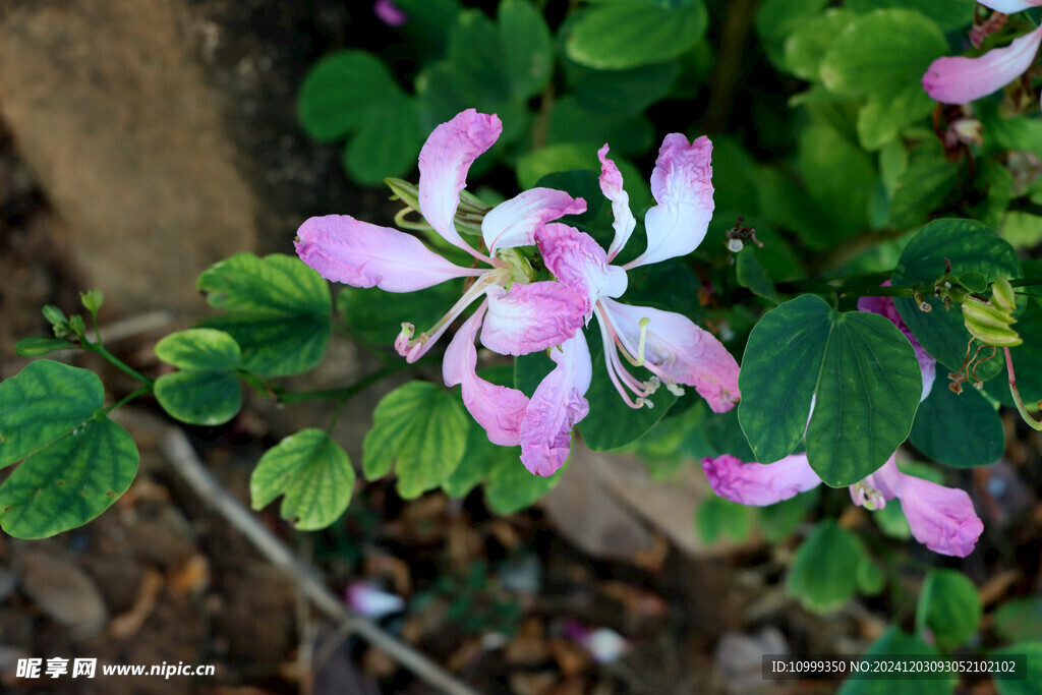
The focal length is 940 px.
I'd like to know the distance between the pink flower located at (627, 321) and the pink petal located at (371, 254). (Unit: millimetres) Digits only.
78
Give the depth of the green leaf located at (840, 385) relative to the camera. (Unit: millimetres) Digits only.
272
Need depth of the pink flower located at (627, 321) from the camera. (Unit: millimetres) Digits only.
280
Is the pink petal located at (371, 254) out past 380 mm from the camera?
no
